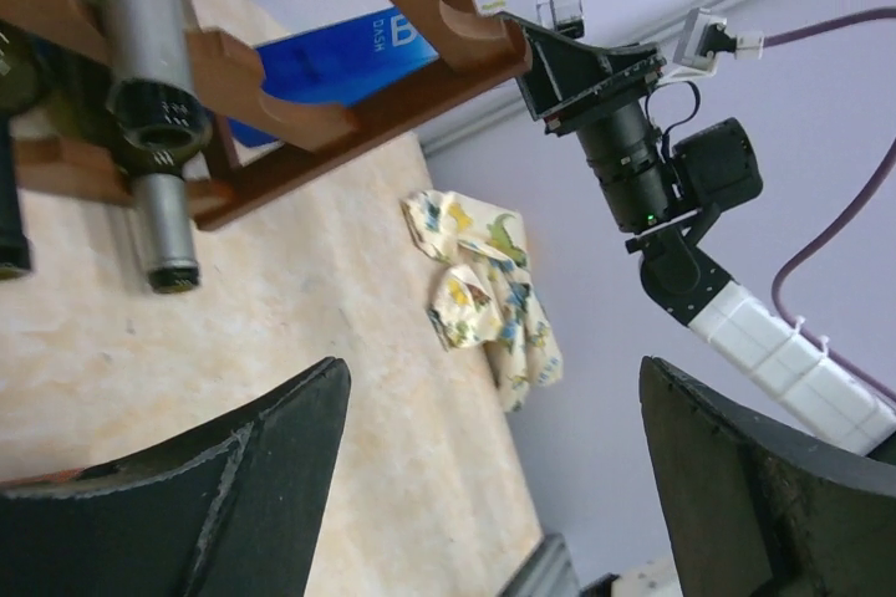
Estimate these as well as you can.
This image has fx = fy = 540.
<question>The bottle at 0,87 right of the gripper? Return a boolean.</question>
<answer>false</answer>
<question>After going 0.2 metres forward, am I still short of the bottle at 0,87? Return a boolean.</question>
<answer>false</answer>
